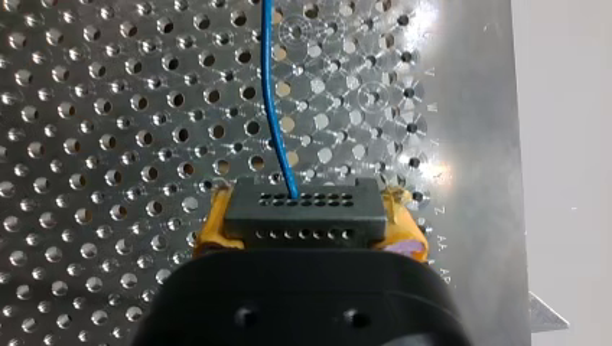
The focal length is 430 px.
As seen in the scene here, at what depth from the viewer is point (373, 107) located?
246 millimetres

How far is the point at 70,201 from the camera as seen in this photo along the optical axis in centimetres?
24.5

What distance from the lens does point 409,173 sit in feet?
0.822

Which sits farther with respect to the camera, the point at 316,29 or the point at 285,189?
the point at 316,29

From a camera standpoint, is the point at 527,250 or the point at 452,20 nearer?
the point at 452,20

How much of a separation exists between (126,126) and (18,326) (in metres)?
0.133

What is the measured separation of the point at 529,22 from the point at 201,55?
18.8 cm

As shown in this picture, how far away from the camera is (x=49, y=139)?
241 millimetres

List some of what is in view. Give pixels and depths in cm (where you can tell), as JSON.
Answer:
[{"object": "blue cable", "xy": [270, 101]}, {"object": "black connector", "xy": [300, 209], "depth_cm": 11.5}]

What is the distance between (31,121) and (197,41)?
0.102 metres

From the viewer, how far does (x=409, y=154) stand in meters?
0.249

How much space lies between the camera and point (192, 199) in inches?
9.73

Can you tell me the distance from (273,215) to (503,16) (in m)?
0.205

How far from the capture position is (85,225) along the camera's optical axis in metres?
0.246

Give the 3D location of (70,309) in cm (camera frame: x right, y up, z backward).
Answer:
(-13.5, -7.6, -25.0)

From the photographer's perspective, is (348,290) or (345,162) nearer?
(348,290)

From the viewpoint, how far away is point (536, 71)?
0.831 feet

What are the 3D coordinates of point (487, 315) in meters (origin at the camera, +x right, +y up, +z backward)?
(0.109, -0.082, -0.259)
